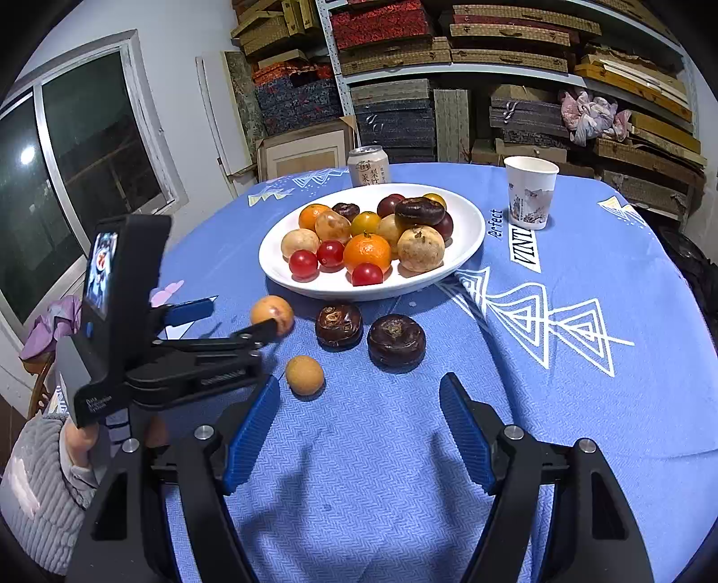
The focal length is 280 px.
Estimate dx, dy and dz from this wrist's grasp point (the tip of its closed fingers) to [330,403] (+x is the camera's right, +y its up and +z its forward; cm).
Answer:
(-2.2, -3.2, 5.8)

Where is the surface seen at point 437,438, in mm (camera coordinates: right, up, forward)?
(47, -82, 152)

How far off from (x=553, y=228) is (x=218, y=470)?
40.6cm

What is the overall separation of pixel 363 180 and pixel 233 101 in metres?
1.487

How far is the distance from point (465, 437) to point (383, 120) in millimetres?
1441

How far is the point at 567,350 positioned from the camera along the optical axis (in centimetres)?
16.8

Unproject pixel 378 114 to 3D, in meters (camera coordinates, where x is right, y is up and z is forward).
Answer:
(0.091, 0.953, 1.134)

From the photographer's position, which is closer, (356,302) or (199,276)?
(356,302)

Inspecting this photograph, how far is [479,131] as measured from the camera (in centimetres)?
108.4

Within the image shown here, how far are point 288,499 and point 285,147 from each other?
63.24 inches

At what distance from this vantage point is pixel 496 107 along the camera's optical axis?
0.881 meters

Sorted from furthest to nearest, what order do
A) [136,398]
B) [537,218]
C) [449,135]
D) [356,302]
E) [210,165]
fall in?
[210,165] > [449,135] > [537,218] > [356,302] > [136,398]

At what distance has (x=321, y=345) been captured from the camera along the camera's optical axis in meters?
0.227

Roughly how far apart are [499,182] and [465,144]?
0.908 metres

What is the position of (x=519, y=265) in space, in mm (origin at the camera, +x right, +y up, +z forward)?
(162, 42, 248)

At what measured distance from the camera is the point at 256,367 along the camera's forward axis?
158 mm

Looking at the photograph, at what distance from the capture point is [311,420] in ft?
0.589

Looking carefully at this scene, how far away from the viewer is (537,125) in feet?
2.737

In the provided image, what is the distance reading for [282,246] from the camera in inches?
12.13

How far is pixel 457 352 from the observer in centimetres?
19.7

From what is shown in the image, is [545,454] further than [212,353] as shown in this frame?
No

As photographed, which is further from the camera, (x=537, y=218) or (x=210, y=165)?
(x=210, y=165)

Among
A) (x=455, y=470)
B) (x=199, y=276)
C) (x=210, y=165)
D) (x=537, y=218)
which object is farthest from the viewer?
(x=210, y=165)

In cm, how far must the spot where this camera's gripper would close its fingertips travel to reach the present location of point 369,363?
7.8

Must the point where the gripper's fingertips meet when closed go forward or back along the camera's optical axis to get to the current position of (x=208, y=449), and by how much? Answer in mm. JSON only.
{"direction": "back", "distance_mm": 64}

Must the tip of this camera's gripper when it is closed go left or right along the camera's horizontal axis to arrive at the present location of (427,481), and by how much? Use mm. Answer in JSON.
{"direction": "right", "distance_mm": 38}

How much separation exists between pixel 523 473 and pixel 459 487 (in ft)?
0.301
